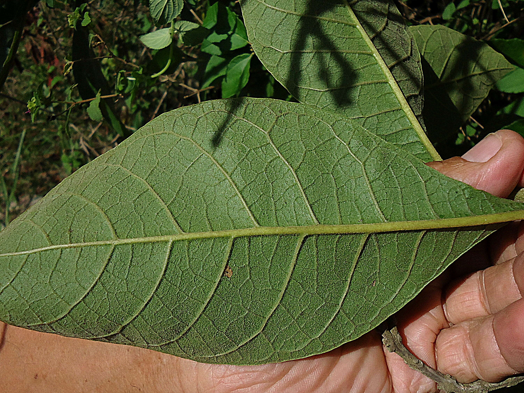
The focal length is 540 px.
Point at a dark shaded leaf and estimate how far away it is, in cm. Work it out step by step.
Location: (456, 77)
Edges: (450, 137), (457, 32)
Apparent size = √((457 − 450)² + (137 − 32)²) = 105 px
Real size ≈ 4.2 cm
Distance = focal length × real size / apparent size = 540 × 4.2 / 105 = 21.6 cm
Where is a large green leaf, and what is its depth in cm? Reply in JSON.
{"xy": [228, 237], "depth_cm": 16.9}
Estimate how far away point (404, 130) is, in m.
0.199
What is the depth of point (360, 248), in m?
0.177
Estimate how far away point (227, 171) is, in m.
0.173
